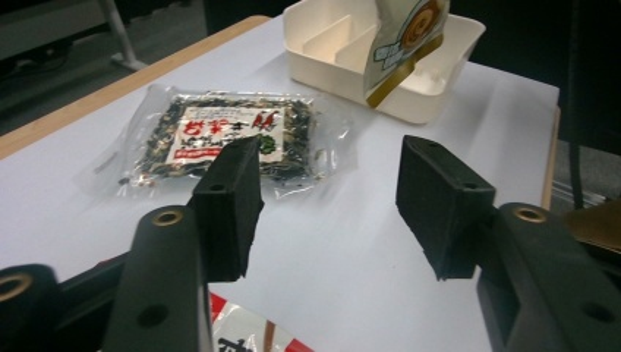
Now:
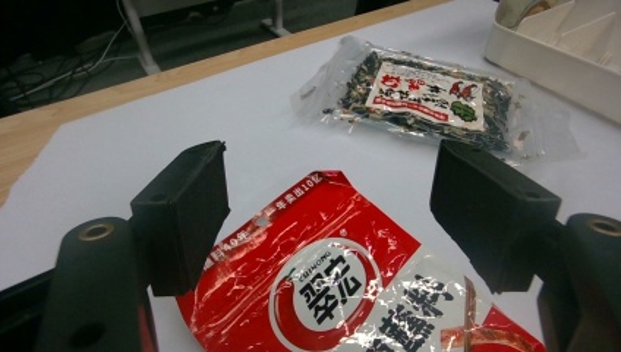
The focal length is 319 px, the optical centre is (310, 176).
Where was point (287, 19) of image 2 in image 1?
[141, 50]
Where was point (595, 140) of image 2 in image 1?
[384, 137]
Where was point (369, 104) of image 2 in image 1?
[170, 161]
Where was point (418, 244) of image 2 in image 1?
[223, 301]
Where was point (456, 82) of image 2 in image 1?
[259, 113]
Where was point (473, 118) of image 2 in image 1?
[273, 148]
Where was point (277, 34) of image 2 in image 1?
[133, 68]
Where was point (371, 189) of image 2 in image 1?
hidden
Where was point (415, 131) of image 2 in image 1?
hidden
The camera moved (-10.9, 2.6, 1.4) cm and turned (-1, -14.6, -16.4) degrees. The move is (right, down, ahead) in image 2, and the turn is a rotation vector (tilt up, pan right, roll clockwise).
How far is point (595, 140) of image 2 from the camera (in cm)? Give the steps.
In image 1: (384, 137)
Lens distortion: small
Corrected for the turn = (384, 137) rotated by (1, 14.6, 16.4) degrees = (486, 164)
Parallax in x = 486 - 595 = -109 px
Pixels from centre = 486 - 310 = 176 px
Depth = (focal length * move right - pixels from centre * move ahead) / parallax = (319 * (-10.9) - 176 * 1.4) / (-109) = (-3477.1 - 246.4) / (-109) = -3723.5 / (-109) = 34.2 cm
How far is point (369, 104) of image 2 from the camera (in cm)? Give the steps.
In image 1: (170, 161)
Lens distortion: small
Corrected for the turn = (170, 161) rotated by (1, 14.6, 16.4) degrees = (268, 132)
Parallax in x = 268 - 369 = -101 px
Pixels from centre = 268 - 310 = -42 px
Depth = (focal length * move right - pixels from centre * move ahead) / parallax = (319 * (-10.9) - (-42) * 1.4) / (-101) = (-3477.1 - (-58.8)) / (-101) = -3418.3 / (-101) = 33.8 cm
